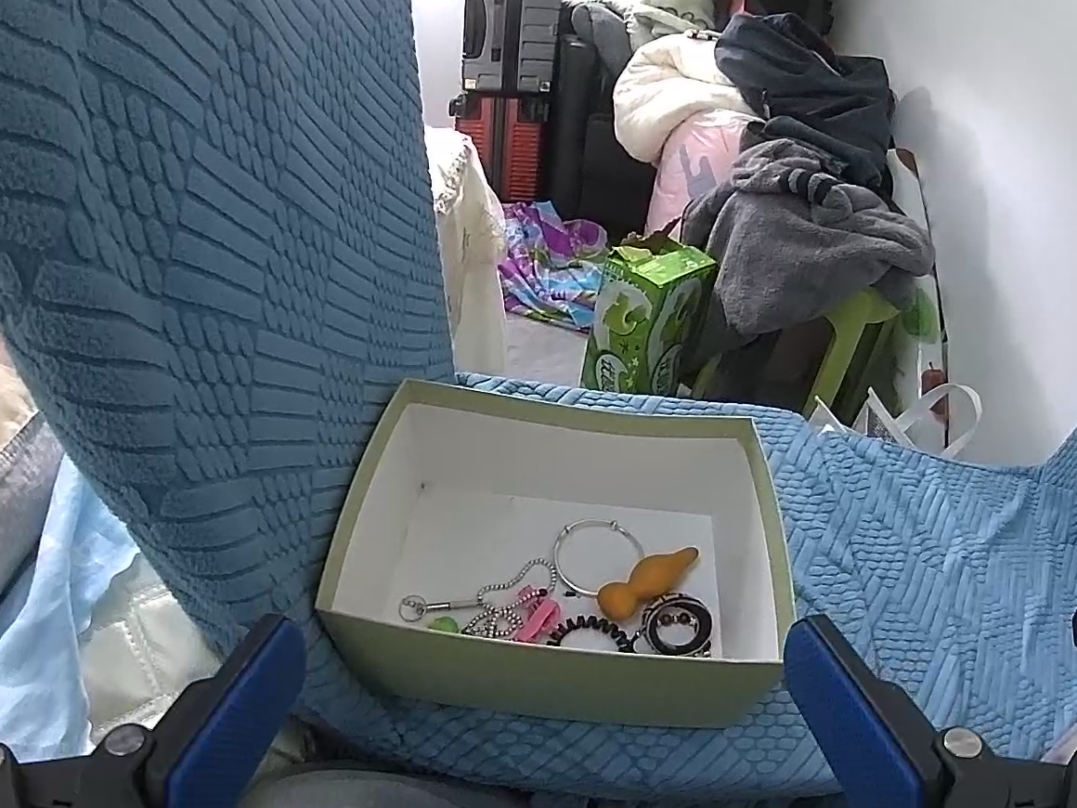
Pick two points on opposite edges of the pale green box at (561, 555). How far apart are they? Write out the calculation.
Physical size ≈ 19.2 cm
Edges: (543, 715), (578, 408)
Size in pixels = √((578 − 543)² + (715 − 408)²) = 309 px
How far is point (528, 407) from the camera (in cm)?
36.8
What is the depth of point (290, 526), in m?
0.242
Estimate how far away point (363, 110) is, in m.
0.271
